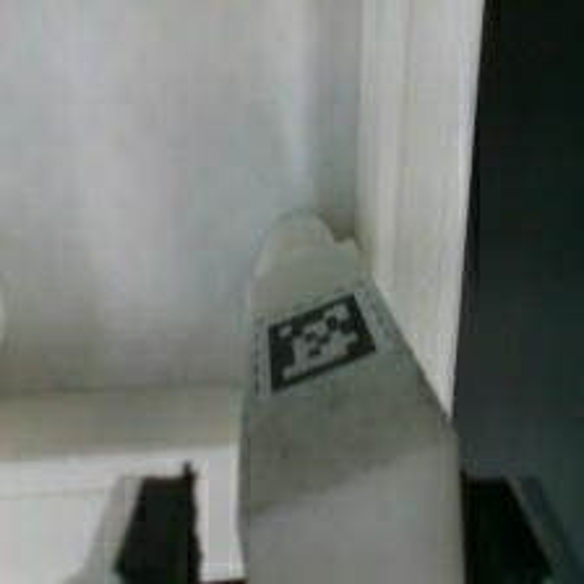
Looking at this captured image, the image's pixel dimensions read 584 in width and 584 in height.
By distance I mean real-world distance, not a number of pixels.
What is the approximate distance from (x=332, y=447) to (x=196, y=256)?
92 mm

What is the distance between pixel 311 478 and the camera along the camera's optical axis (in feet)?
0.19

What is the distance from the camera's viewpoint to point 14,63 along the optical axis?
0.13 metres

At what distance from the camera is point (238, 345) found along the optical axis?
0.15 m

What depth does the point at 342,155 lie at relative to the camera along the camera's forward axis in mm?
140

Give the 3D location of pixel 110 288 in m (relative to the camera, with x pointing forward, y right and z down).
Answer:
(0.140, -0.063, 0.000)

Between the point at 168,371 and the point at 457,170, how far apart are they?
10.3 centimetres

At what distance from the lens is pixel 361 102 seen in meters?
0.14

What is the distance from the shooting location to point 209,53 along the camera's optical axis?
0.13m

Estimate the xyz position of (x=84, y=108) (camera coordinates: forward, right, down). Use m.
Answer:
(0.130, -0.067, -0.032)

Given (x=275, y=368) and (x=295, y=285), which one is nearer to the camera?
(x=275, y=368)

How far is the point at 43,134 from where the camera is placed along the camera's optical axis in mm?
130

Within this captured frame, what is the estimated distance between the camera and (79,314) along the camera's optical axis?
0.461 feet

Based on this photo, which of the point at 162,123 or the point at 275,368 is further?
the point at 162,123

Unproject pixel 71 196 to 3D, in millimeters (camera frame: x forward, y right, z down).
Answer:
(134, -73, -17)

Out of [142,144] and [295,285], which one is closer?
[295,285]

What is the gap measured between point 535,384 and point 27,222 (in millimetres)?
188

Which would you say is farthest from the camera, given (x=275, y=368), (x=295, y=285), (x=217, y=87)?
(x=217, y=87)

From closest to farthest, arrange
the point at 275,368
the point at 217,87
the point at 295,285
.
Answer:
the point at 275,368 < the point at 295,285 < the point at 217,87

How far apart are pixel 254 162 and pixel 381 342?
0.07 metres

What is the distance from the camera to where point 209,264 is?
0.466 ft

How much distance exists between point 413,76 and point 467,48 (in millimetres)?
16
